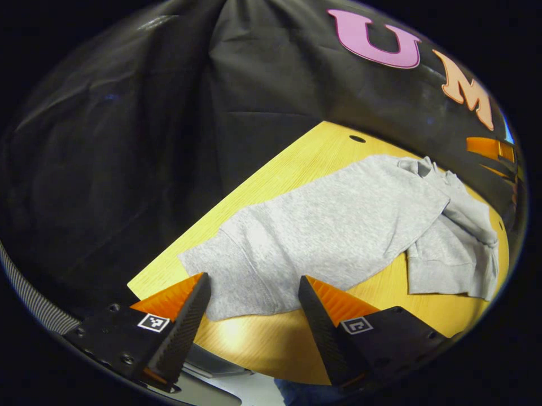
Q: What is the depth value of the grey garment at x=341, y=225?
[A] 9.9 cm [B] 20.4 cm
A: B
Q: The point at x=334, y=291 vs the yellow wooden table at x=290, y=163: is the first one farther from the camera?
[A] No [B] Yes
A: A
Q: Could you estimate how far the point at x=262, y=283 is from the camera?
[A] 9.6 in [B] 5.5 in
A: B
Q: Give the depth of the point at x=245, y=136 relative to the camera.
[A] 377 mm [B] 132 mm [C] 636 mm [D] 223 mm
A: C
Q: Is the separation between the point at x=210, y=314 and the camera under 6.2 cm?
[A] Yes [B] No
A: B
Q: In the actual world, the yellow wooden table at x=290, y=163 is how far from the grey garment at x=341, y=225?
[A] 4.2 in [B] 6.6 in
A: B
